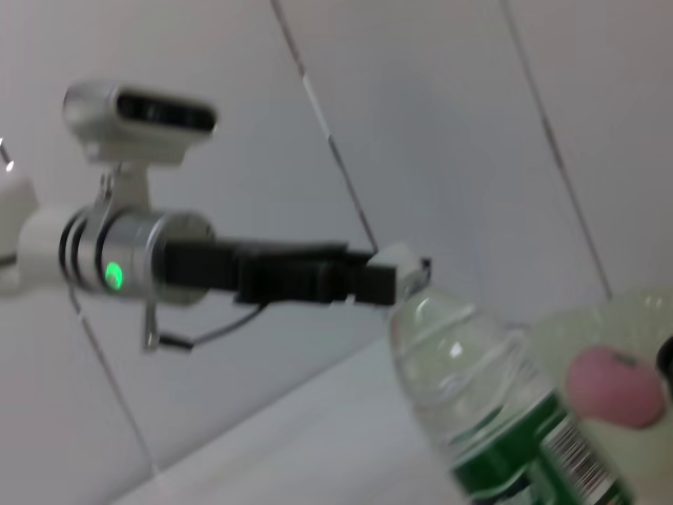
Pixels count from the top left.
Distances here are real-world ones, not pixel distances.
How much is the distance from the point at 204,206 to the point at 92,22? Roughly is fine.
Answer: 26 centimetres
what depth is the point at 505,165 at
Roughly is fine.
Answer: 65 centimetres
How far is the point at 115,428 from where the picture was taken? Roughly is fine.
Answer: 82 centimetres
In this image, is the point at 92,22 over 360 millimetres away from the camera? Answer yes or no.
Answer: yes
